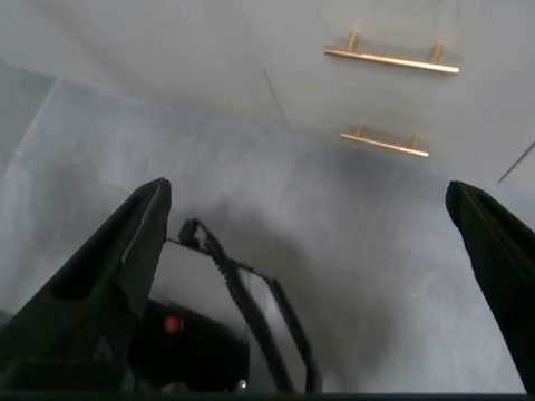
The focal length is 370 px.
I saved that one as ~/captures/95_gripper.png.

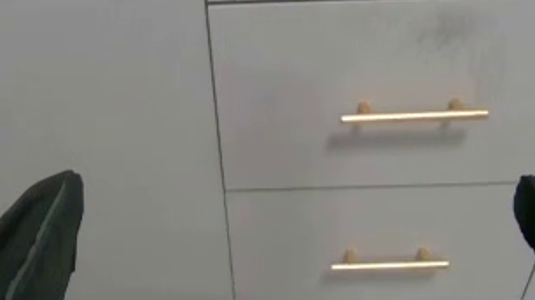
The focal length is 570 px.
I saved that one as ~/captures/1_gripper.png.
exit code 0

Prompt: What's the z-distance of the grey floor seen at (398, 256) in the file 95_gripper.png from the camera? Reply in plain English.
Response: From the look of it, the grey floor seen at (398, 256) in the file 95_gripper.png is 0.704 meters from the camera.

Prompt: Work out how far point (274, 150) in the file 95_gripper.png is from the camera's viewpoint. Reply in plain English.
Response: Looking through the camera, point (274, 150) in the file 95_gripper.png is about 0.834 meters away.

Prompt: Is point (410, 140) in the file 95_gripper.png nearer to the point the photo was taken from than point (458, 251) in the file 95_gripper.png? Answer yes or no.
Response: Yes

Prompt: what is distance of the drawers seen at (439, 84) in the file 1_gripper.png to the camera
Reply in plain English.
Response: The drawers seen at (439, 84) in the file 1_gripper.png sits 0.618 meters from the camera.

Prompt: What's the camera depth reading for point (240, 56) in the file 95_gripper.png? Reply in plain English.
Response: The range from the camera to point (240, 56) in the file 95_gripper.png is 0.538 meters.

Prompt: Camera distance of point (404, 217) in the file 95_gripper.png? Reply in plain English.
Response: Point (404, 217) in the file 95_gripper.png lies at roughly 0.718 meters from the camera.

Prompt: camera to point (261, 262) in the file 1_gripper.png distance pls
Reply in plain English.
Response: Point (261, 262) in the file 1_gripper.png has a depth from the camera of 0.779 meters.

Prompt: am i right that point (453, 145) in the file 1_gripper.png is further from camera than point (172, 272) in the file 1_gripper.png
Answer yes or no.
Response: No

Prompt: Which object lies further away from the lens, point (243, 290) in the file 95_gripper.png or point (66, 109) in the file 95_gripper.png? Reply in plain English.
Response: Between point (66, 109) in the file 95_gripper.png and point (243, 290) in the file 95_gripper.png, the one that lies farther from the camera is point (66, 109) in the file 95_gripper.png.

